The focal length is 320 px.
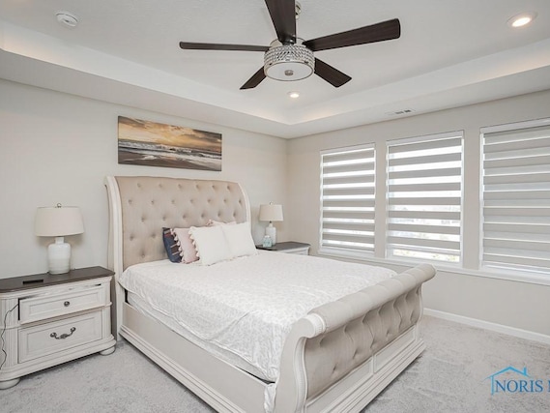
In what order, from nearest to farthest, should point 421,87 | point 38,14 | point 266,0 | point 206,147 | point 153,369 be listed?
point 266,0 → point 38,14 → point 153,369 → point 421,87 → point 206,147

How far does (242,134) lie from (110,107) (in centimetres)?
177

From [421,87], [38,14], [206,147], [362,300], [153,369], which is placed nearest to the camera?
[362,300]

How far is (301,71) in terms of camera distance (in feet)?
6.75

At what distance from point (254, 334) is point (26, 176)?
253 centimetres

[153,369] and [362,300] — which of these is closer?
[362,300]

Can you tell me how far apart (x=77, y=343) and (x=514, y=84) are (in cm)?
441

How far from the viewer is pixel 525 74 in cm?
258

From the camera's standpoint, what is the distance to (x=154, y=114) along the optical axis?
12.1 ft

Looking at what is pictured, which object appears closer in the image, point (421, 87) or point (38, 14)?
point (38, 14)

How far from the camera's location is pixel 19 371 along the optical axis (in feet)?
7.87

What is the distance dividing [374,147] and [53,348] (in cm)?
398

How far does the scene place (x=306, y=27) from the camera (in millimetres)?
2318

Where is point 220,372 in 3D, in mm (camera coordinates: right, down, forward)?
(-338, 1043, 1999)

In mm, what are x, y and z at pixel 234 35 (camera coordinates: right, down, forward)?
(-309, -1310, 2436)

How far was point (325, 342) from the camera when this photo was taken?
5.72 ft

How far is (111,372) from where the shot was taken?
2.55 meters

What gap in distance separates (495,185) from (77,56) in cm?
407

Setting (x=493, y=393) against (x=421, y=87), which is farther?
(x=421, y=87)

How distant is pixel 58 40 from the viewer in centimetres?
250

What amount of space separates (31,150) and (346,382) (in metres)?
3.19

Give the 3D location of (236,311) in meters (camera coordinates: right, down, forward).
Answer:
(-0.23, 0.64, 1.93)

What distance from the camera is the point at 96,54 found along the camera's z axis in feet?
8.83
